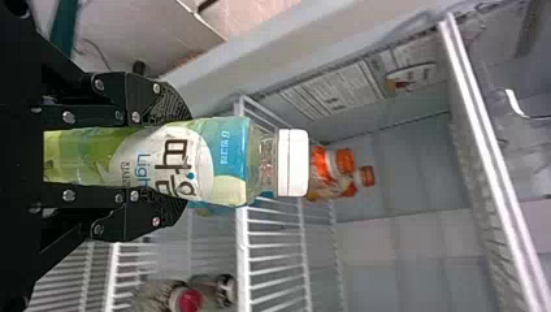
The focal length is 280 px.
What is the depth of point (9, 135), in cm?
8.1
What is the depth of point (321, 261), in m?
0.64
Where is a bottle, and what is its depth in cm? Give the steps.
Pixel: (209, 159)
Edges: (176, 122), (176, 195)
Size in pixels = 195 − 122 = 73 px
True size ≈ 3.9 cm
Distance = focal length × true size / size in pixels = 280 × 3.9 / 73 = 15.0 cm
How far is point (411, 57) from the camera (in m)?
0.39
